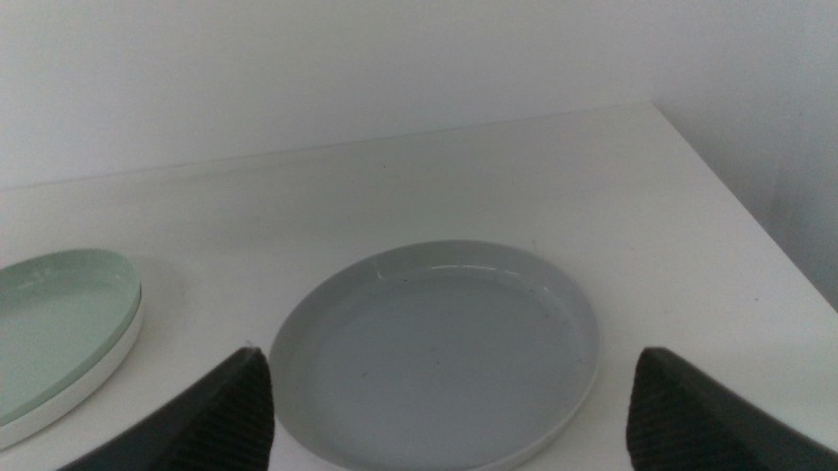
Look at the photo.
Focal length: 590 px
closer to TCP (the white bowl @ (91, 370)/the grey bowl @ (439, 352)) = the grey bowl
